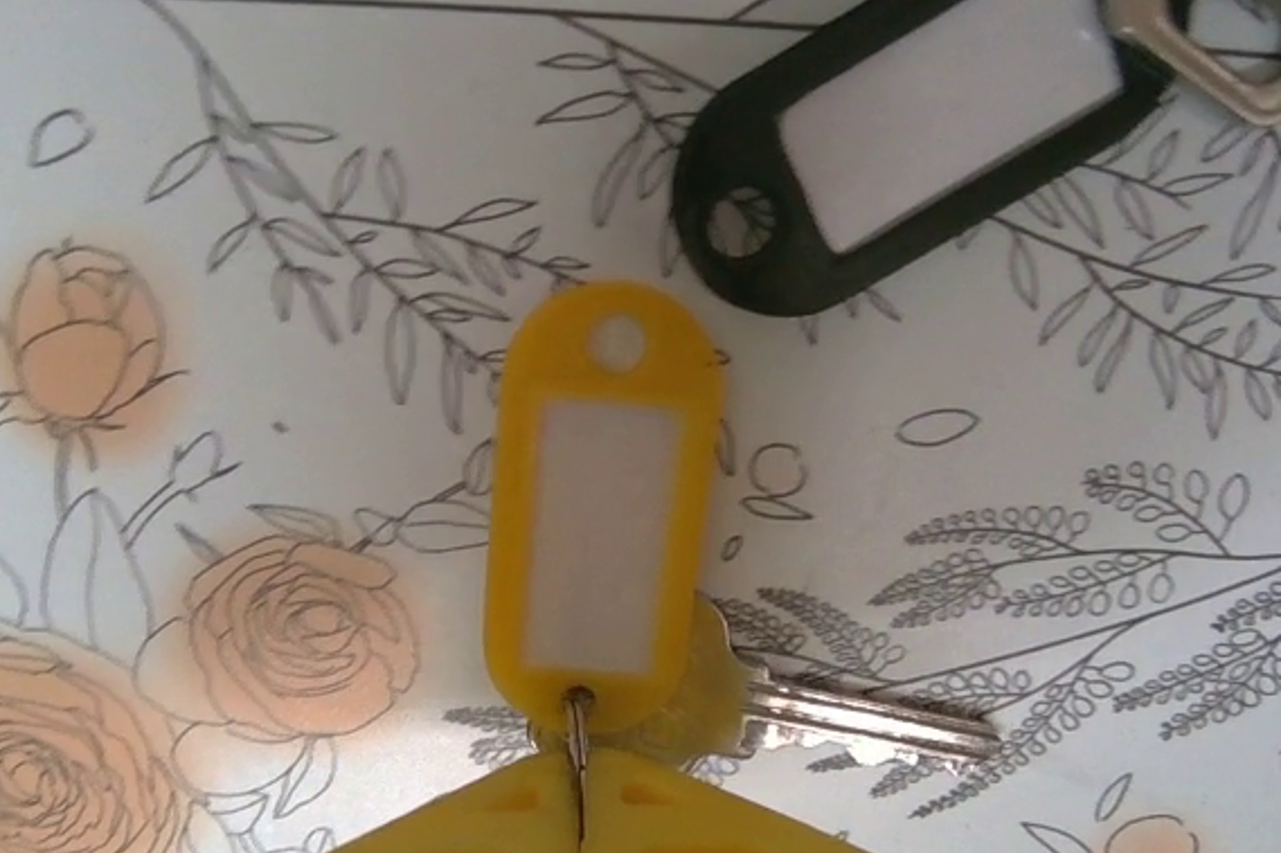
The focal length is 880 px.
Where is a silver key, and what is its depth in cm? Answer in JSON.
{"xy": [865, 712], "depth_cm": 10.0}
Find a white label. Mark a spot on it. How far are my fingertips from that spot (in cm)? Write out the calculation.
Where the fingertips would meet: pixel (578, 793), depth: about 9.3 cm
White label: pixel (921, 109), depth: about 7.8 cm
Forward = object depth - fingertip depth = 7.8 - 9.3 = -1.5 cm
Right of the fingertips: about 3.0 cm
Down from the fingertips: about -6.7 cm
Distance = sqrt(forward^2 + right^2 + down^2) = sqrt((-1.5)^2 + 3.0^2 + (-6.7)^2) = 7.5 cm
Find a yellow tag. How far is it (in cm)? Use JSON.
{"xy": [604, 509], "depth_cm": 9.0}
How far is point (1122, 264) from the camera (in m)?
0.084
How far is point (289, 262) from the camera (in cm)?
8.8
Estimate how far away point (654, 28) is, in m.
0.080
